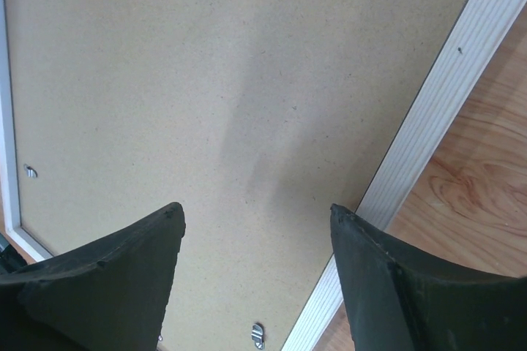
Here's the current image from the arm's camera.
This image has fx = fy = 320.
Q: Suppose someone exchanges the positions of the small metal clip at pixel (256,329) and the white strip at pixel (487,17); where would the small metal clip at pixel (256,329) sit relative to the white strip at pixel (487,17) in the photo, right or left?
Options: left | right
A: right
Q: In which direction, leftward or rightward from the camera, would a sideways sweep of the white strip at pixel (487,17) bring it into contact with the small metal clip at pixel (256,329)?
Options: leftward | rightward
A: leftward
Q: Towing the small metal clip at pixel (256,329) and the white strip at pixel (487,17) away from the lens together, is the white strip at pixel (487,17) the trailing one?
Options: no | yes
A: yes
